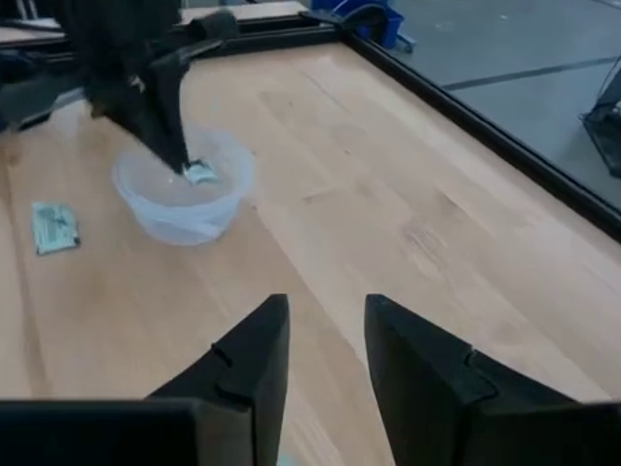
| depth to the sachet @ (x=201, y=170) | 372 millimetres |
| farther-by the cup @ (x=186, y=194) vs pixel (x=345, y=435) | 111 millimetres |
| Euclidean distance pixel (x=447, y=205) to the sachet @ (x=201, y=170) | 237 millimetres |
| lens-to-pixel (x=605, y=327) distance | 352 millimetres |
